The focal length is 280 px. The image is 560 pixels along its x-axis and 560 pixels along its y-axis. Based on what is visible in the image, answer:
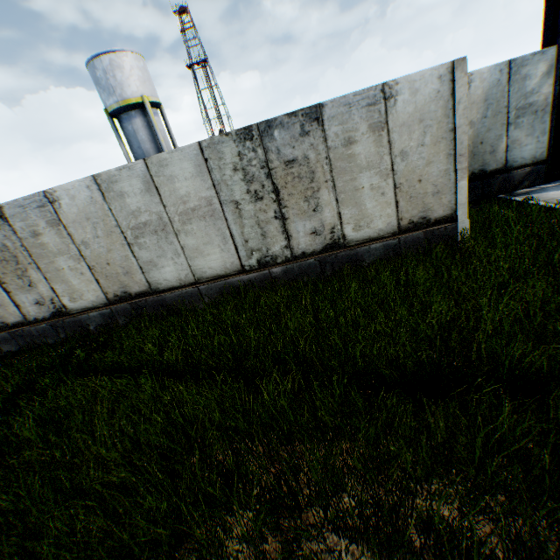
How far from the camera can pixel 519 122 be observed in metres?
8.18

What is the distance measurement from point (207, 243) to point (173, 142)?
878 inches

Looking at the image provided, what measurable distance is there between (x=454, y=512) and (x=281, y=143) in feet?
19.4

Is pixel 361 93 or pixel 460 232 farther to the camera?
pixel 460 232

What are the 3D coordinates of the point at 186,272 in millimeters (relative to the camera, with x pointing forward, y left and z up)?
(6820, 2270, 181)

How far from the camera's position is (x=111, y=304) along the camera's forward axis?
7.25 metres

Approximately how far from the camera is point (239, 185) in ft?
19.6

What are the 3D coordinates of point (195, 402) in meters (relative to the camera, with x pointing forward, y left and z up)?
(3.74, 1.13, -1.64)

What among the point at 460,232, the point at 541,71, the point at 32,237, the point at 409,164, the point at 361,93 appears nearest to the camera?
the point at 361,93

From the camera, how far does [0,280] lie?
7.05 meters

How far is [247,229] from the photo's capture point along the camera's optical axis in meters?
6.35

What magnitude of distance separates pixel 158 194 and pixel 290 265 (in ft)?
10.9

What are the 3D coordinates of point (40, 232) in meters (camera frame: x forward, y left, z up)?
(6.51, 5.57, 1.11)

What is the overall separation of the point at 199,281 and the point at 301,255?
257cm

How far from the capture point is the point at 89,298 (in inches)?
283

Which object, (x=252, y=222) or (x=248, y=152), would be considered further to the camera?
(x=252, y=222)

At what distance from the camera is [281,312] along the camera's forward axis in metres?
5.75

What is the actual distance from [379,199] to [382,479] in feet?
16.6

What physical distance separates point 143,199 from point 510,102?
10283 mm

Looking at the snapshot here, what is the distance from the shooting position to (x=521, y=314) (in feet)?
12.3

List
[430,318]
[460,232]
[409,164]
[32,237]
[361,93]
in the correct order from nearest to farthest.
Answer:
[430,318], [361,93], [409,164], [460,232], [32,237]

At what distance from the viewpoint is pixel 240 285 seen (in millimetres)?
6453

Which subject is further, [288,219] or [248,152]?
[288,219]
